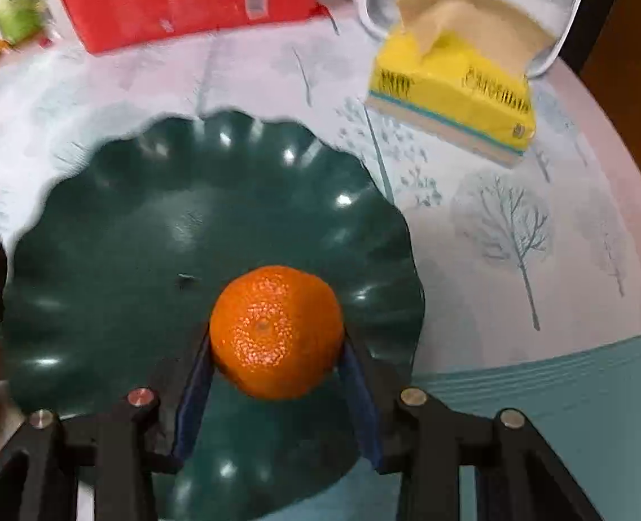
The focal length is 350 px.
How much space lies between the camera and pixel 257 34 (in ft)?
1.02

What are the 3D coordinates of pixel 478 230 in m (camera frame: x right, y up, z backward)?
(0.109, 0.019, -0.219)

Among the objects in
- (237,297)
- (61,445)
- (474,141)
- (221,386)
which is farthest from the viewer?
(474,141)

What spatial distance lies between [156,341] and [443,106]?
24.8cm

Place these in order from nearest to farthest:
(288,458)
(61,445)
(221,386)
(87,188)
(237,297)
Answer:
(61,445) < (237,297) < (288,458) < (221,386) < (87,188)

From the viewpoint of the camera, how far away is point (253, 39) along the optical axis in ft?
1.00

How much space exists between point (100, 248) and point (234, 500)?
164mm

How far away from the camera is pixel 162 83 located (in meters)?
0.26

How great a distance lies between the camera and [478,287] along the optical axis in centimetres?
20.1

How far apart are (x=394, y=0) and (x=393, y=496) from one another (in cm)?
40.8

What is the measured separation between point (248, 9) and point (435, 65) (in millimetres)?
215

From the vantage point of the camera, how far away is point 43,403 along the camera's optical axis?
0.416 feet

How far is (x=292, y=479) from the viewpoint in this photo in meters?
0.13

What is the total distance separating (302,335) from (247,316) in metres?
0.02

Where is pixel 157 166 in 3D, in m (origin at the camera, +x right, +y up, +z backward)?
(-0.107, 0.062, -0.205)

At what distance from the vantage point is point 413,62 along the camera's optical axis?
21.9cm

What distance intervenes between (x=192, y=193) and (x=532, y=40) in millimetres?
279

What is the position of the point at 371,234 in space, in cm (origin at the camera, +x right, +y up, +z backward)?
(2.8, 1.4, -18.6)

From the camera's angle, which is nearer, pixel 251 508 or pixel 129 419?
pixel 129 419

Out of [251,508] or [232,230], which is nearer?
[251,508]

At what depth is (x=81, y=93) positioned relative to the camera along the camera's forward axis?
0.26m

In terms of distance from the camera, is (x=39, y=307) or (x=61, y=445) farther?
(x=39, y=307)

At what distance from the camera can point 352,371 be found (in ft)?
0.33
